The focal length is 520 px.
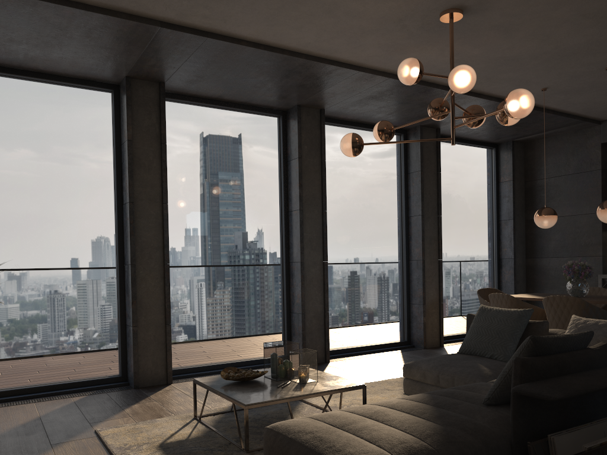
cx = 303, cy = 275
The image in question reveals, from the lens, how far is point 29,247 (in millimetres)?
4851

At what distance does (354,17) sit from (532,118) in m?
3.80

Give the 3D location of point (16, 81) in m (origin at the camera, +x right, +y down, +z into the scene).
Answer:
(-2.62, -1.78, 4.79)

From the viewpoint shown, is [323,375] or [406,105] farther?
[406,105]

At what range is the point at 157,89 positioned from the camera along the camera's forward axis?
519 centimetres

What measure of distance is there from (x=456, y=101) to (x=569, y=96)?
52.8 inches

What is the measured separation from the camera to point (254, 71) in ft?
16.2

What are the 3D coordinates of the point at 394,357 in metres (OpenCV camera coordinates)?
(1.13, 1.02, 6.47)

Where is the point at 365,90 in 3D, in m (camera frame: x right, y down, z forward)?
(0.66, -1.97, 5.56)

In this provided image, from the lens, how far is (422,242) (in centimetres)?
703

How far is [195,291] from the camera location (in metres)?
5.69

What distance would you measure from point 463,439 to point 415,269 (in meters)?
4.90

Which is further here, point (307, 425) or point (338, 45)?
point (338, 45)

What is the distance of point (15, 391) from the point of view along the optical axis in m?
4.76

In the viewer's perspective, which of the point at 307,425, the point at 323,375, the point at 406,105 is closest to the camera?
the point at 307,425

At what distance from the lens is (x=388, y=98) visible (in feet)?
19.1

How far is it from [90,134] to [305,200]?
2.37 meters

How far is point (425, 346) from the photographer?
278 inches

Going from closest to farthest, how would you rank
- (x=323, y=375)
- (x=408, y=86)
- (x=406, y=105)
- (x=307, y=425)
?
1. (x=307, y=425)
2. (x=323, y=375)
3. (x=408, y=86)
4. (x=406, y=105)

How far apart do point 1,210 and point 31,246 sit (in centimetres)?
40

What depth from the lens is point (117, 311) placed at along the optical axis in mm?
5260

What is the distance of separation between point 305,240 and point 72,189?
2521mm

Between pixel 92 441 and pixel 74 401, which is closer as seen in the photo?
pixel 92 441
